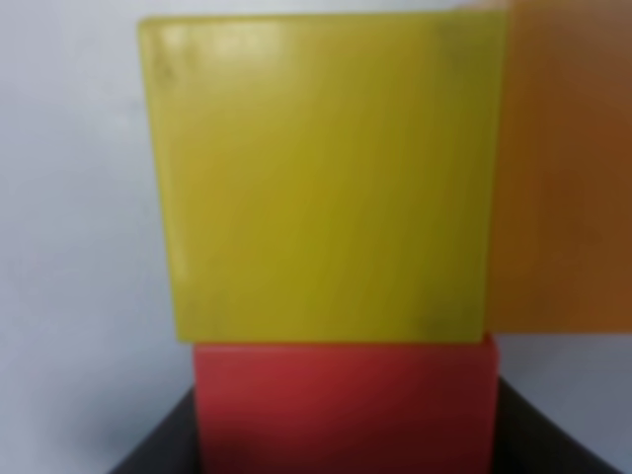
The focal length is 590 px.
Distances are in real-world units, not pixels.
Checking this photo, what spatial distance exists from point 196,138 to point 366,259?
1.11 inches

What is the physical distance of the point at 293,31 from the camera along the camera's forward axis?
73 millimetres

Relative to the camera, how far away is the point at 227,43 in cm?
7.4

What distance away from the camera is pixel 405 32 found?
2.85 inches

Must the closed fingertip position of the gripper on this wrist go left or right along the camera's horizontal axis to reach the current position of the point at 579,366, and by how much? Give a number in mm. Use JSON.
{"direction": "right", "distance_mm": 45}

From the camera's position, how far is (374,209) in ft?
0.26

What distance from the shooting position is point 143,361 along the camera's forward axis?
120mm

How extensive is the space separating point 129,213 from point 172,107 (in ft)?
0.13

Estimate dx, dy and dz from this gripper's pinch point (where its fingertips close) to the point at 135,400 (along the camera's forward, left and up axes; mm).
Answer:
(3, 41, -2)

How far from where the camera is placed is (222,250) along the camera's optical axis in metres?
0.08

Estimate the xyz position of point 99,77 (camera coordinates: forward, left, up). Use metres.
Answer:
(0.102, 0.037, 0.028)

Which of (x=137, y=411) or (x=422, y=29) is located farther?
(x=137, y=411)

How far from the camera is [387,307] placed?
0.279ft

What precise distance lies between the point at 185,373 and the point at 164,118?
2.41 inches

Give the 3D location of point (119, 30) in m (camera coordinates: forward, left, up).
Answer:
(0.100, 0.032, 0.035)

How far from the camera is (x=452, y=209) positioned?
80 millimetres

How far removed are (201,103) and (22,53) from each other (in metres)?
0.04

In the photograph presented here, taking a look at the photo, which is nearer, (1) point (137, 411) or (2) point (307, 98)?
(2) point (307, 98)

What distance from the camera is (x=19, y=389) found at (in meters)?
0.12

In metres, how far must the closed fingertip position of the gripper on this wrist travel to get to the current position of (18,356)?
0.06

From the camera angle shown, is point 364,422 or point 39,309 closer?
point 364,422

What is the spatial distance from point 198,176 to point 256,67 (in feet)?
0.05

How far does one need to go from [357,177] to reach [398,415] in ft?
0.12

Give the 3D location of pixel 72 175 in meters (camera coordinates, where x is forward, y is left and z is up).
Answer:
(0.108, 0.044, 0.012)
